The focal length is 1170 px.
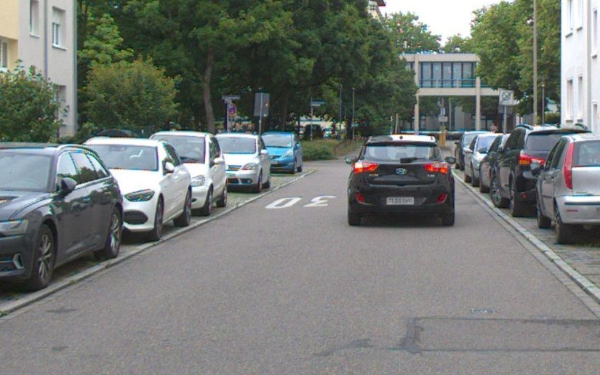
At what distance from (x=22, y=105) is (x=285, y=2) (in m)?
33.7

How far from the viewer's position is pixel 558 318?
9891 millimetres

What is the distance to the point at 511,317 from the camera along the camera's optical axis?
9861mm

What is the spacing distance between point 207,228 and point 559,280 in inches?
383

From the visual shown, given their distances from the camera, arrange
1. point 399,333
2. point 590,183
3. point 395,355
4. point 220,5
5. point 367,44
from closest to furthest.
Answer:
point 395,355 < point 399,333 < point 590,183 < point 220,5 < point 367,44

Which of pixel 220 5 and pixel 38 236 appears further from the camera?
pixel 220 5

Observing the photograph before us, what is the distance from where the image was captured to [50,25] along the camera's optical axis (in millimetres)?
44412

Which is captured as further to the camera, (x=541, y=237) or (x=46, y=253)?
(x=541, y=237)

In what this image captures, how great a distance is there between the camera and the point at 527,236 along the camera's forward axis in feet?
57.4

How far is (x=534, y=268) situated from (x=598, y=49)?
2517cm

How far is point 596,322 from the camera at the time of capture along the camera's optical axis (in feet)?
31.4

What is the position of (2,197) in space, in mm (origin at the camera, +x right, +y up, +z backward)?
(-3118, -91, -12810)

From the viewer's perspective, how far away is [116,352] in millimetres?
8870

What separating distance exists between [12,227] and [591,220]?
775 cm

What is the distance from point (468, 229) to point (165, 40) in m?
53.3

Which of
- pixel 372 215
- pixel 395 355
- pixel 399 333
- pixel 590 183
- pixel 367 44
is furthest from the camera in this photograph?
pixel 367 44

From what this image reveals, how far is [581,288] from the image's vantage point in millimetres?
11594

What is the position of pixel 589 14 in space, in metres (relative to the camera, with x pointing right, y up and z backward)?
(9.91, 5.63, -39.35)

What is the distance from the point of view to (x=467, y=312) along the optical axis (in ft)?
33.6

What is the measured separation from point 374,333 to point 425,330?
1.33 feet

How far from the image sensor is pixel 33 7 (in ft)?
141

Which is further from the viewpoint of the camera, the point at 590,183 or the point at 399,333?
the point at 590,183

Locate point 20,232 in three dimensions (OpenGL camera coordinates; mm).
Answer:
(-2788, -420, -12215)
